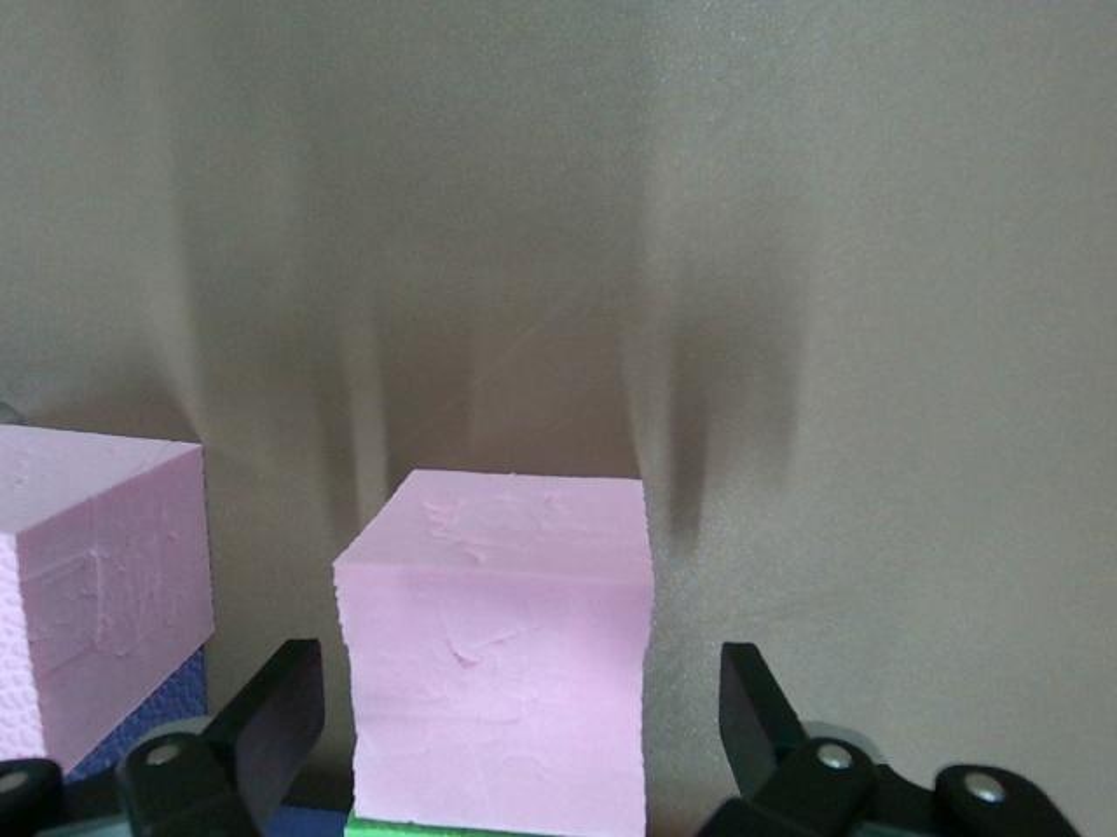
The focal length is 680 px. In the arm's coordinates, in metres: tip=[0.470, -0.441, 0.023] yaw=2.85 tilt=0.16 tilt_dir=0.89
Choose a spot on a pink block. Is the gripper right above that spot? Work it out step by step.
Pink block: at (107, 605)
Going straight down, the gripper lands at: (521, 681)
Gap right in the picture ≈ -0.095 m
Gap up in the picture ≈ 0.024 m
Picture right, in the arm's axes = (cos(yaw), sin(yaw)) = (cos(2.85), sin(2.85)) = (-0.958, 0.287)
Picture up, in the arm's axes = (-sin(yaw), cos(yaw)) = (-0.287, -0.958)
Move = gap right × picture right + gap up × picture up = -0.095 × (-0.958, 0.287) + 0.024 × (-0.287, -0.958) = (0.084, -0.050) m
New position = tip + move = (0.470, -0.441) + (0.084, -0.050) = (0.554, -0.491) m
Distance to move = √(0.084² + (-0.050)²) = 0.098 m
Lined up (within 0.02 m)? 0.098 ≥ 0.02, so no
